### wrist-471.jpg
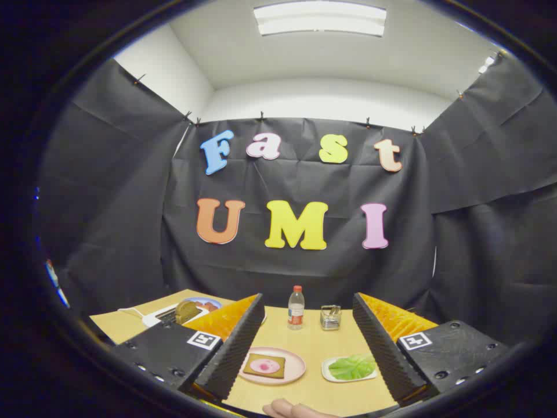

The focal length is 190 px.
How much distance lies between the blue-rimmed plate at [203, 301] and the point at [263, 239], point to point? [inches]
21.2 in
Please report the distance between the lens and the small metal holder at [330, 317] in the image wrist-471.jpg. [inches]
23.4 in
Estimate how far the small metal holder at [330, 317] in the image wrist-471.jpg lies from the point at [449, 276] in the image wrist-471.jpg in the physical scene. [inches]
29.1 in
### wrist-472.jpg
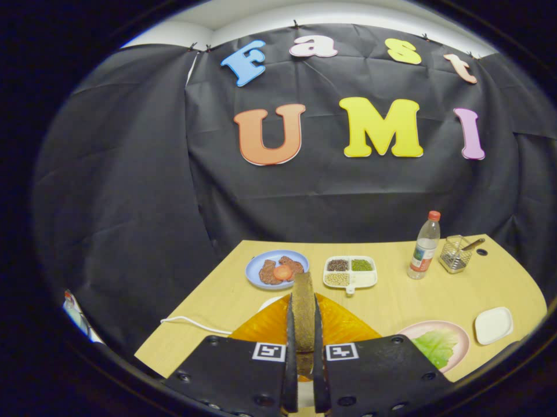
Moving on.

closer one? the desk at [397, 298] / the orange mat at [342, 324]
the orange mat
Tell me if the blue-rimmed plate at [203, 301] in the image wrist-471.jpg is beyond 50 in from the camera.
no
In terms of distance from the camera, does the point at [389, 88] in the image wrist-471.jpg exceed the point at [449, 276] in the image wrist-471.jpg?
yes
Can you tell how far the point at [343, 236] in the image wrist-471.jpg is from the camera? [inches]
39.7 in
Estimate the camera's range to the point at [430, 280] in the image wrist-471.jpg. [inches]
31.0 in
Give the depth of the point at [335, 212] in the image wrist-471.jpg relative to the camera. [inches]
41.3 in
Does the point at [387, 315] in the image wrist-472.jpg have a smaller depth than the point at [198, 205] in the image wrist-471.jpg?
yes
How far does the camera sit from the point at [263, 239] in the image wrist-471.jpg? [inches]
41.9 in
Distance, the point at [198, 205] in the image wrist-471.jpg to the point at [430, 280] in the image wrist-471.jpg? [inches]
62.4 in
